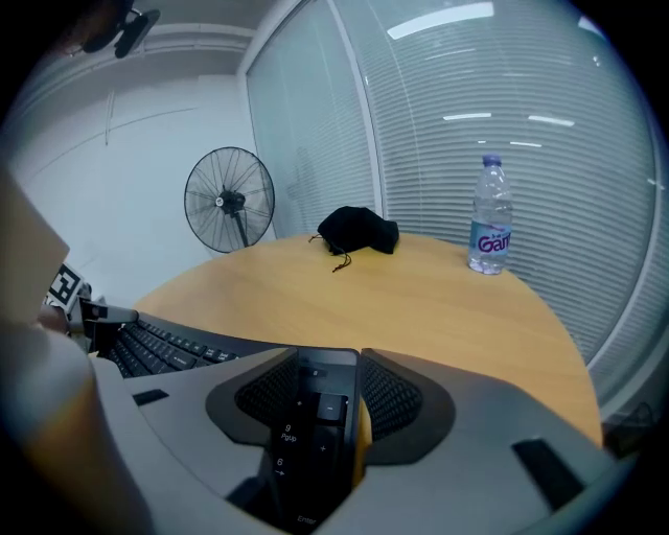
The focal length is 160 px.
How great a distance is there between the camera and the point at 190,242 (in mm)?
857

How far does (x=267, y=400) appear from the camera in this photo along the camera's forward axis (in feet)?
0.221

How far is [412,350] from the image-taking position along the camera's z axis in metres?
0.131

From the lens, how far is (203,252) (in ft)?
3.037

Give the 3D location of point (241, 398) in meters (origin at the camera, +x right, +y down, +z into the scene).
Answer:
(-0.040, 0.056, 0.051)

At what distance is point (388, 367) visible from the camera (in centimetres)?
7.6

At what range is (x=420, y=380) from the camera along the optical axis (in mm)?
59

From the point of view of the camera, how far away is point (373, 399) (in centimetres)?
8.2

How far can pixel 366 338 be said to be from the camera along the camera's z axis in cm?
15.5

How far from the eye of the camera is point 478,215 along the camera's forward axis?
7.86 inches

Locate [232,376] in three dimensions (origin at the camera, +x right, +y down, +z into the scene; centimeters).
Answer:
(-4.9, 5.1, 5.9)

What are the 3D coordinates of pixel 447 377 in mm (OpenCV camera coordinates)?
(54, 52, 57)
